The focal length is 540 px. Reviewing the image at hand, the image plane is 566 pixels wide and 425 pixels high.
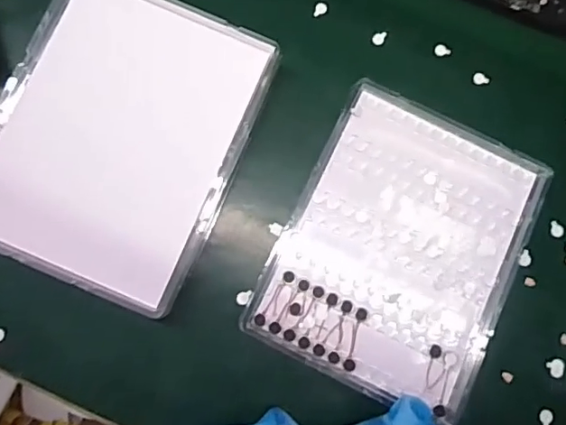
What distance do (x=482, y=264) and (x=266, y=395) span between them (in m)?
0.190

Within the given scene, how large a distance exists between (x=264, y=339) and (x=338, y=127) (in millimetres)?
169

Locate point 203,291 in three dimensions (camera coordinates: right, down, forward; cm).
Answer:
(-6.0, 5.9, 41.5)

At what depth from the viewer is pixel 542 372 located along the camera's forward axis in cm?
42.3

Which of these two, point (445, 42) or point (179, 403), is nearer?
point (179, 403)

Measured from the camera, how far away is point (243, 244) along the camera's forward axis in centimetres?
42.1

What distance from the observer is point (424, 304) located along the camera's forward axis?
414 millimetres

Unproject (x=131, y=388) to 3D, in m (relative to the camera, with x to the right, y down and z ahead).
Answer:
(-0.107, 0.123, 0.395)

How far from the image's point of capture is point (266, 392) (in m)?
0.419

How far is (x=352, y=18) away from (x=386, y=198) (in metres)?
0.154

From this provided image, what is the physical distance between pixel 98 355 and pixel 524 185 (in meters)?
0.343

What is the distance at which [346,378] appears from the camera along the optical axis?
40.2 cm

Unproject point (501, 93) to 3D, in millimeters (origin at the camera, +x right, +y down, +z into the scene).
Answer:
(180, -98, 440)

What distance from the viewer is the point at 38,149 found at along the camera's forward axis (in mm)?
405

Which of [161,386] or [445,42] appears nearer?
[161,386]

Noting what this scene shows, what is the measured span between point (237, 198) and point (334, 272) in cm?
9.3

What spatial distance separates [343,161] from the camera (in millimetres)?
419

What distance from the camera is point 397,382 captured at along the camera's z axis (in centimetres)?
40.5

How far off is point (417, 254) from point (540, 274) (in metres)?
0.100

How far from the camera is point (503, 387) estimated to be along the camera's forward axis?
1.371 feet
